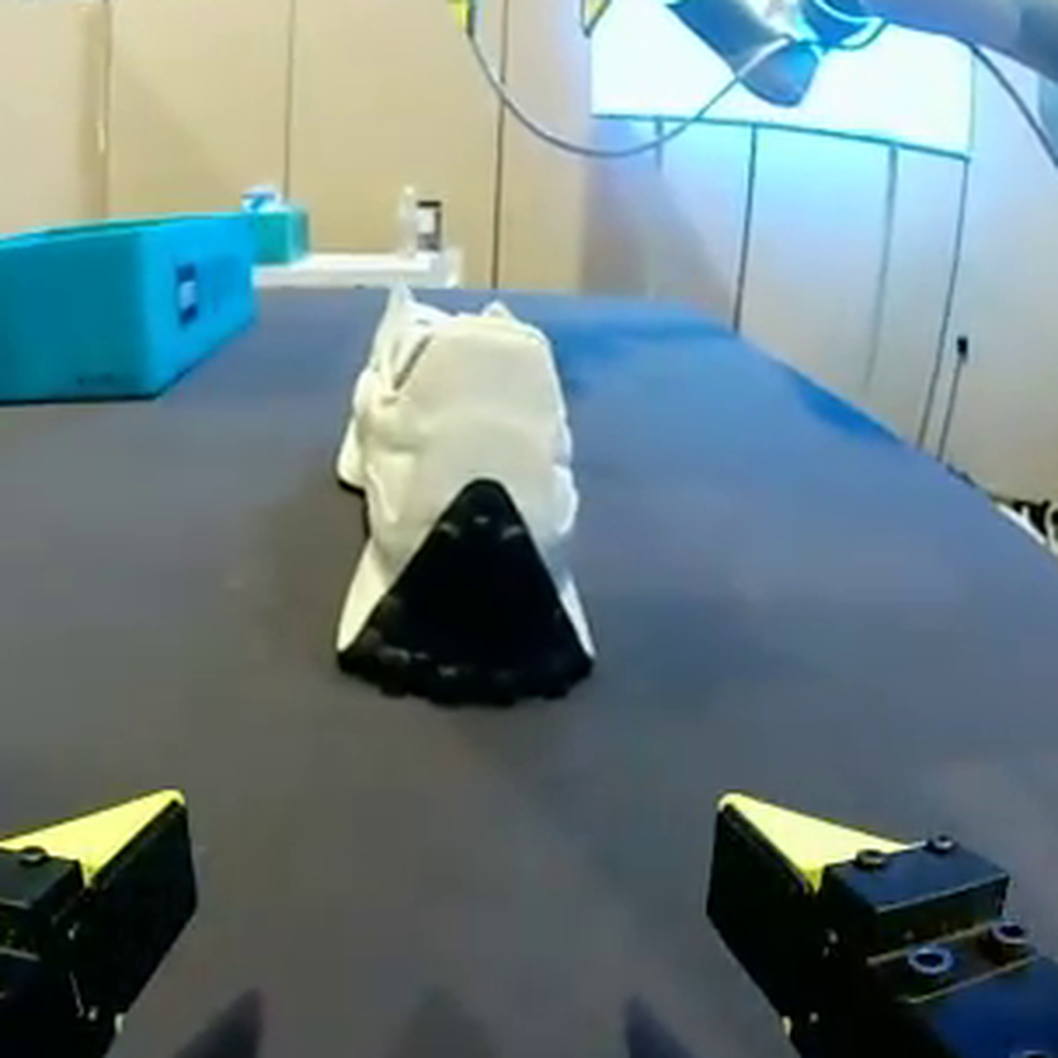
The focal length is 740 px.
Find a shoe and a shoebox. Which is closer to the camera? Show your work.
Shoe: at (457, 614), depth ≈ 23.3 cm
Shoebox: at (95, 311), depth ≈ 52.5 cm
Compare the depths: 23.3 < 52.5
Closer: shoe
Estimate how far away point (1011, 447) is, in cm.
215.0
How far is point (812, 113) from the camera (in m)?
1.446
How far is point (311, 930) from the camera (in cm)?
16.1
